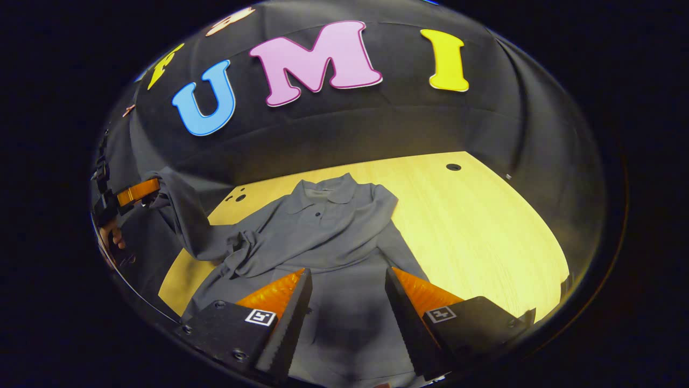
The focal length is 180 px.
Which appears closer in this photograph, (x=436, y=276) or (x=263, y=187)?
(x=436, y=276)

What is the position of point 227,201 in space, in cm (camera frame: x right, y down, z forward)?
(-54.6, 1.5, 67.4)

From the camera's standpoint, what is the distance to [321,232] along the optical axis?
0.349 metres

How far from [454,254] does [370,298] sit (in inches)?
6.82

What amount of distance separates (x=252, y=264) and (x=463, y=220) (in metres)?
0.476

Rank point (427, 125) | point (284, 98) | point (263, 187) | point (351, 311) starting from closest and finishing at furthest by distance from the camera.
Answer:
point (351, 311), point (284, 98), point (427, 125), point (263, 187)

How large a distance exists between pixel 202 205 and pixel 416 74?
1113mm

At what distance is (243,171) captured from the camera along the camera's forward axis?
675mm

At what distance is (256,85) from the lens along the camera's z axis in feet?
1.241

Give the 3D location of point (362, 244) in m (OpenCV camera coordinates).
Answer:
(0.033, 0.098, 0.310)

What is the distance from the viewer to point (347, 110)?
48.4cm

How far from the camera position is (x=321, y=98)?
1.455ft

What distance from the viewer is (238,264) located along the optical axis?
28.6 cm

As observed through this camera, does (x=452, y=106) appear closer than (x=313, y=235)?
No

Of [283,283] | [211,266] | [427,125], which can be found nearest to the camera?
[283,283]

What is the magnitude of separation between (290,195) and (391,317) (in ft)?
1.594

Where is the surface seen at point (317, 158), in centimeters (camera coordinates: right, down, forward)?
(-10.5, -17.5, 64.2)

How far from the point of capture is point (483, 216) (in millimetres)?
302

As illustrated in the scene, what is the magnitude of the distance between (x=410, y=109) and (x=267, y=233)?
612 mm

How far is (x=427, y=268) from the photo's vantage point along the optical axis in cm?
25.1

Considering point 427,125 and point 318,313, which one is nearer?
point 318,313

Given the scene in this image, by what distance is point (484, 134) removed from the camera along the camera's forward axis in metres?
0.494

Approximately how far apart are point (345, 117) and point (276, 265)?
1.686 feet
